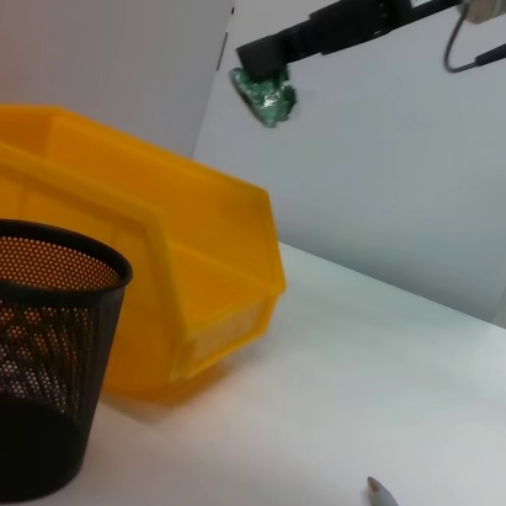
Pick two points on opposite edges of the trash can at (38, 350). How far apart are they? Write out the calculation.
Physical span ≈ 12.8 cm
Endpoints: (38, 224), (38, 496)
Span in the image = 496 − 224 = 272 px
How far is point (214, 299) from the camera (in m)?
0.53
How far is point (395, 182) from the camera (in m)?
0.87
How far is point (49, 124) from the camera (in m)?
0.56
